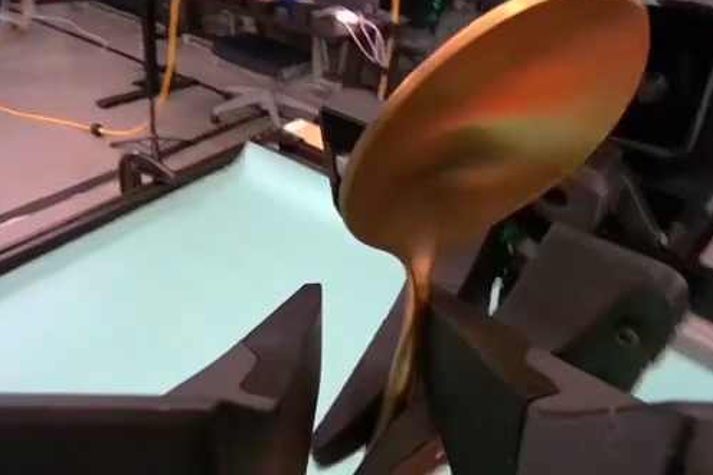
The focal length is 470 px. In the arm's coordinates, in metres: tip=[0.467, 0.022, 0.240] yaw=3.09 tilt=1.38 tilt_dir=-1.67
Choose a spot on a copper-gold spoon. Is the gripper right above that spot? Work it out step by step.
Copper-gold spoon: at (491, 115)
Going straight down, the gripper lands at: (366, 301)
Gap right in the picture ≈ 0.013 m
Gap up in the picture ≈ 0.003 m
Picture right, in the arm's axes = (cos(yaw), sin(yaw)) = (cos(3.09), sin(3.09)) = (-0.999, 0.052)
Picture up, in the arm's axes = (-sin(yaw), cos(yaw)) = (-0.052, -0.999)
Move = gap right · picture right + gap up · picture up = 0.013 · (-0.999, 0.052) + 0.003 · (-0.052, -0.999) = (-0.013, -0.002) m
Goal = tip + move = (0.467, 0.022) + (-0.013, -0.002) = (0.454, 0.020) m
Length of the move = √((-0.013)² + (-0.002)²) = 0.013 m
Lined up (within 0.02 m)? 0.013 < 0.02, so yes
